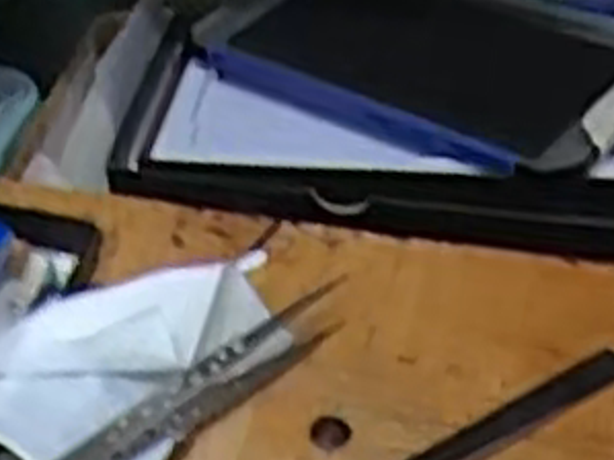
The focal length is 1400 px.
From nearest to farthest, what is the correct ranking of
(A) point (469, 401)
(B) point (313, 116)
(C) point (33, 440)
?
(C) point (33, 440)
(A) point (469, 401)
(B) point (313, 116)

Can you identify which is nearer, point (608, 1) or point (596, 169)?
point (596, 169)

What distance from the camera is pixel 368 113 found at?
1.554ft

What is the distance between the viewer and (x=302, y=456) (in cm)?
36.4

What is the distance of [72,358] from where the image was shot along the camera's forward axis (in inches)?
14.16

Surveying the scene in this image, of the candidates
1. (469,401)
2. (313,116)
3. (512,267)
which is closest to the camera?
(469,401)

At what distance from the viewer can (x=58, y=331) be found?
365mm

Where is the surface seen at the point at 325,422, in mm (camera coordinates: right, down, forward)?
(5, 51, 373)

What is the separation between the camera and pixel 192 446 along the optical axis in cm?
36.5

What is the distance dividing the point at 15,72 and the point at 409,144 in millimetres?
248

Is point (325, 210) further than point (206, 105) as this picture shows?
No

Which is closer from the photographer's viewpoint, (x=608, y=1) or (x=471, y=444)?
(x=471, y=444)

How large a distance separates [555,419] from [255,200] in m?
0.136

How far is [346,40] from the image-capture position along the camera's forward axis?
1.678 feet

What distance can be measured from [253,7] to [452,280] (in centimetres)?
16.2

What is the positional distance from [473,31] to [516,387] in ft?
0.534

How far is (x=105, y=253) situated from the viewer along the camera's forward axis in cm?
42.4

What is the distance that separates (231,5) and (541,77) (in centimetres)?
12.0

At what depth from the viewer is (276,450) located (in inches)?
14.33

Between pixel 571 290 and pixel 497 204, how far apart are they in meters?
0.049

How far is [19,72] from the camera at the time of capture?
643 mm

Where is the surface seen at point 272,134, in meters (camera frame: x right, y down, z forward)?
(-0.012, -0.034, 0.496)

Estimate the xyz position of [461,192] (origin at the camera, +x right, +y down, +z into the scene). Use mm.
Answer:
(48, -12, 454)
